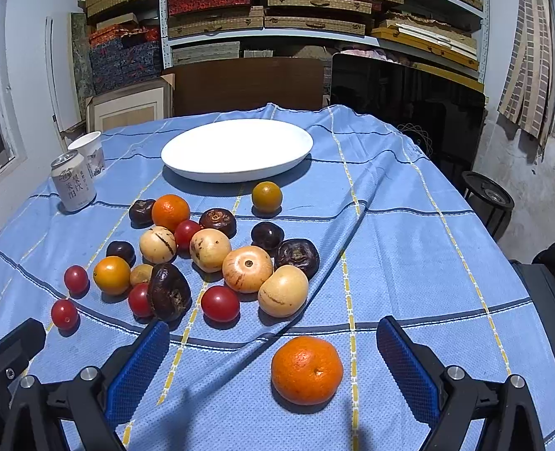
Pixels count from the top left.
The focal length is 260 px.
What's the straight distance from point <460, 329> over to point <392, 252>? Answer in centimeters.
11.4 cm

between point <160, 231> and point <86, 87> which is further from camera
point <86, 87>

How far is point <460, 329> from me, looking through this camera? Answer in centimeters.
18.1 cm

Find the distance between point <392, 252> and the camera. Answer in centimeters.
26.1 cm

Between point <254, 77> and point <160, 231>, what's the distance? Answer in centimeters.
127.0 cm

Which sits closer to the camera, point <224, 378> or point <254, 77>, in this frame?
point <224, 378>

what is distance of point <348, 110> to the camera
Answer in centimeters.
65.8 cm

